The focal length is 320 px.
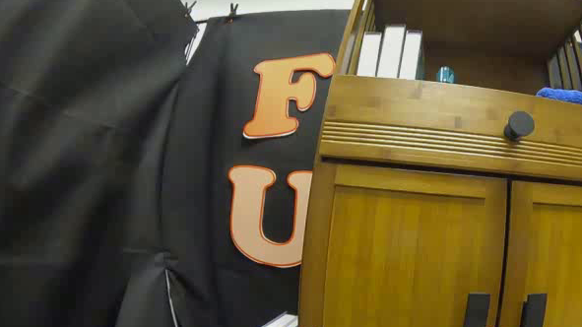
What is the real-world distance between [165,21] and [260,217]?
833mm

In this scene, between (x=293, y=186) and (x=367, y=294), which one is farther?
(x=293, y=186)

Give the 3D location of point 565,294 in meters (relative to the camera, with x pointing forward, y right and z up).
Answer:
(0.280, 0.369, -0.218)

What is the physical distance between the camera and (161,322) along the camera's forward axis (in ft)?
2.697

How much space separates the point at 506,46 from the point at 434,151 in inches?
26.15

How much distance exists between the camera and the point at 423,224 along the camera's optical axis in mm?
377

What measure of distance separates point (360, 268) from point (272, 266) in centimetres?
53.5

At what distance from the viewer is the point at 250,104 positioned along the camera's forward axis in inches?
38.88

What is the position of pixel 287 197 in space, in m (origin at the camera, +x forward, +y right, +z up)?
(0.879, -0.013, -0.106)

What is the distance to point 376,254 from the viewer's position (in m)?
0.388

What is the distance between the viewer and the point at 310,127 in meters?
0.897

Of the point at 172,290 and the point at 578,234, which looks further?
the point at 172,290

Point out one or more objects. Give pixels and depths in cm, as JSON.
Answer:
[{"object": "wooden shoe cabinet", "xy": [479, 117], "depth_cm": 38.7}, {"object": "black knob", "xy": [518, 125], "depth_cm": 33.2}]

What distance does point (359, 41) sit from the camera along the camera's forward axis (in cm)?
61.3

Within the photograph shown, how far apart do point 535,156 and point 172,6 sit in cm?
120.8

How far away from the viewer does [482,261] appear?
340 mm

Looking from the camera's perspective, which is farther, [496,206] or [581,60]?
[581,60]

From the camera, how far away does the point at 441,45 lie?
2.733 ft
